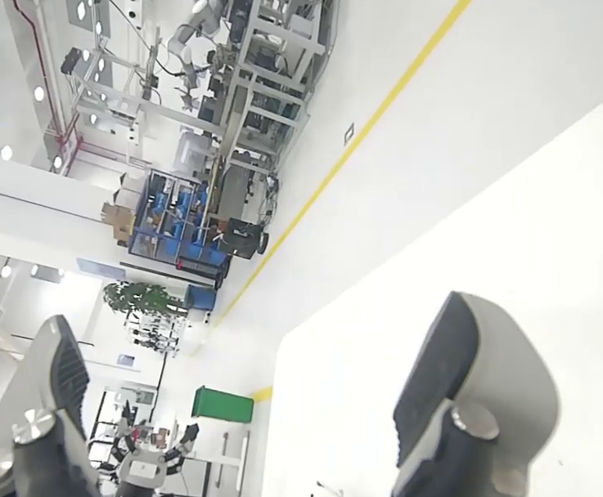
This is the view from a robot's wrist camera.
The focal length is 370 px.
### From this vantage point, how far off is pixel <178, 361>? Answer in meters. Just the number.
5.86

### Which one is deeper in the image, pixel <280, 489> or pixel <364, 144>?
pixel <364, 144>

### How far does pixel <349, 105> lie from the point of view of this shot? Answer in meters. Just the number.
2.98

